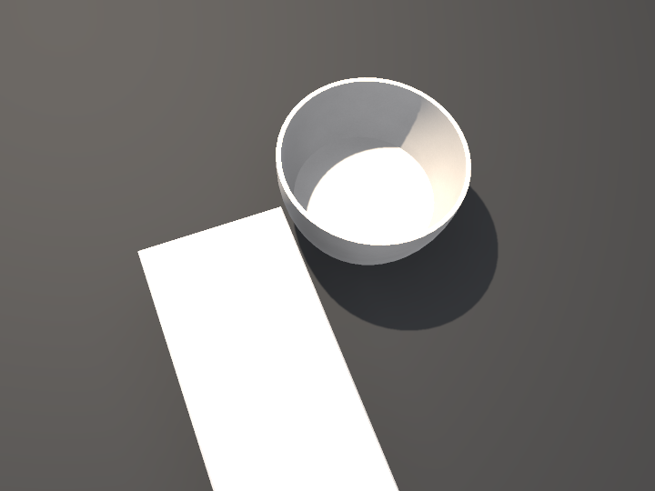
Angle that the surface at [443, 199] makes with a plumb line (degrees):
17°
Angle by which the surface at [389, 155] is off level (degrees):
0°
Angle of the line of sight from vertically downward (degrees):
25°
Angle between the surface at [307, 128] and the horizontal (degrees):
79°
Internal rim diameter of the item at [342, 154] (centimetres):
9.5 cm
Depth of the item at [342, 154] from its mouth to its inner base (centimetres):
4.2 cm
